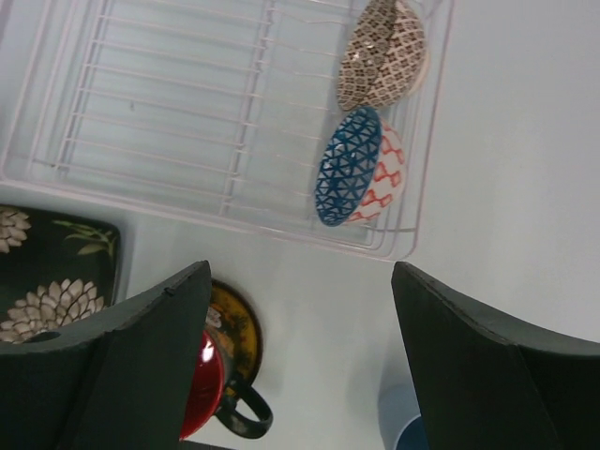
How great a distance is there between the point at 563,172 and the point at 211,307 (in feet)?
1.470

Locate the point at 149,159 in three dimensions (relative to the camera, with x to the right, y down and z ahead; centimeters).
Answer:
(-18.4, -7.8, 43.9)

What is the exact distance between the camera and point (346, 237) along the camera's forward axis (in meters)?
0.431

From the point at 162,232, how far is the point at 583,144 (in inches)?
20.70

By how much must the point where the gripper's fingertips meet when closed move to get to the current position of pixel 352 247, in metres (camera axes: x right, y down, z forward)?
(0.059, 0.009, 0.281)

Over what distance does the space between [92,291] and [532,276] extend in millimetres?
512

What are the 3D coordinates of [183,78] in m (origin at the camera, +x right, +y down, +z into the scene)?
(-0.147, -0.181, 0.451)

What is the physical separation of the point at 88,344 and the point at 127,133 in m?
0.432

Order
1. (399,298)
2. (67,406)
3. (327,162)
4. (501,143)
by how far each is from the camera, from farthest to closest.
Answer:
(501,143) > (327,162) > (399,298) > (67,406)

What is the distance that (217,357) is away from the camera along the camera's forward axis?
11.91 inches

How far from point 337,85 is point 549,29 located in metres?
0.288

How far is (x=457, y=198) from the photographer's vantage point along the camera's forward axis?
0.439 metres

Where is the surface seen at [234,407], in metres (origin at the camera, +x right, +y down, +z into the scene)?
(-0.058, 0.157, 0.312)

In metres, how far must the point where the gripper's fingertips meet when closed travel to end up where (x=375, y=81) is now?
0.262

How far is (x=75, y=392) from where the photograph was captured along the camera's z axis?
2.45 inches

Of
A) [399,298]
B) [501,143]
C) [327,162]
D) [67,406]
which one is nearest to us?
[67,406]

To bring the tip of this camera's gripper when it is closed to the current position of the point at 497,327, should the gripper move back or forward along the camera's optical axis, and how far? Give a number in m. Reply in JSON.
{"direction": "back", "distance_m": 0.069}

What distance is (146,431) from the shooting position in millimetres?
90

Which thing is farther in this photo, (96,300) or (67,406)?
(96,300)

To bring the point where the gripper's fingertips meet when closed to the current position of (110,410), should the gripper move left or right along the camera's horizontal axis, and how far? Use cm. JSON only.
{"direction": "left", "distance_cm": 3.8}

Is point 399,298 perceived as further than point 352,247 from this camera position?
No

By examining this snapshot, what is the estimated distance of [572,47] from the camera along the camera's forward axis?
0.464 meters

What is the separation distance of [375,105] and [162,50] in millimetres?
279

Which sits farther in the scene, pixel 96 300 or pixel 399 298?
pixel 96 300

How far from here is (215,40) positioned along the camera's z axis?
0.457m

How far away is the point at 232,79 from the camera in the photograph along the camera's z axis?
45.2cm

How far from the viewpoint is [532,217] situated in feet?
1.435
